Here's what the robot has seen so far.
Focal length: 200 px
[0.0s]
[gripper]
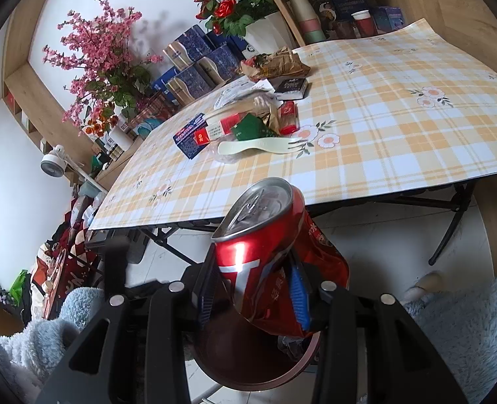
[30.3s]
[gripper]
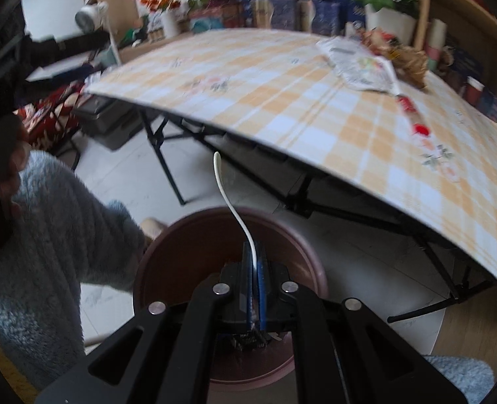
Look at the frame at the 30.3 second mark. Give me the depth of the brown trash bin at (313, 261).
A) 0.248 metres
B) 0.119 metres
A

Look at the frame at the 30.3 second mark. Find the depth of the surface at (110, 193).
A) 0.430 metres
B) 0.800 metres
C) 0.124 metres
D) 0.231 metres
B

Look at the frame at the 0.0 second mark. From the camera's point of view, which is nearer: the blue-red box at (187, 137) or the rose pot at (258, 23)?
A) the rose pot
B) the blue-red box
B

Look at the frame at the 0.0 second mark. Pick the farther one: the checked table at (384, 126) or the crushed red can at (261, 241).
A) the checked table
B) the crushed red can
A

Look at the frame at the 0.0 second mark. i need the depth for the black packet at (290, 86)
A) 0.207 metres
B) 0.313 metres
B

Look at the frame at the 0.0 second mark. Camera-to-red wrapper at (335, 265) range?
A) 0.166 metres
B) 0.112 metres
B

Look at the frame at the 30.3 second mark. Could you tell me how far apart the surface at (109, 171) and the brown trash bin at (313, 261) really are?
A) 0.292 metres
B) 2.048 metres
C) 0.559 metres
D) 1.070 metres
D

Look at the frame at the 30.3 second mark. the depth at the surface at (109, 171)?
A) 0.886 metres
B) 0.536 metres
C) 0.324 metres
A

